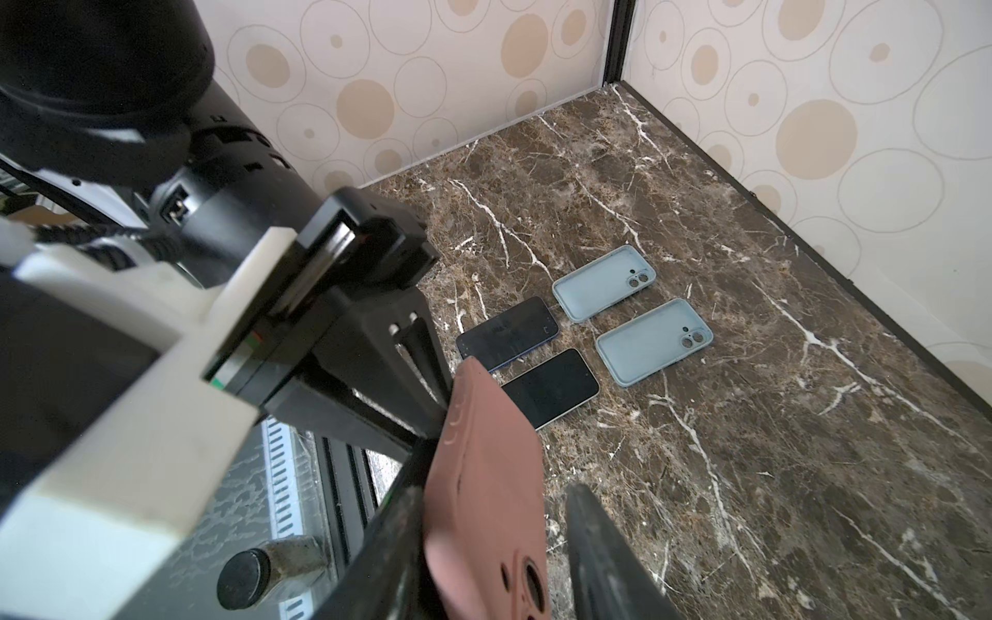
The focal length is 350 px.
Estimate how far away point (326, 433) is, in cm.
13.3
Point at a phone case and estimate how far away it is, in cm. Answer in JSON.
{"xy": [666, 334], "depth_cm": 49.3}
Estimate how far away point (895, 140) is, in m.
0.43
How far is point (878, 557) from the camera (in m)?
0.36
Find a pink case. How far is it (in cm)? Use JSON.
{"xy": [483, 489], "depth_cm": 11.2}
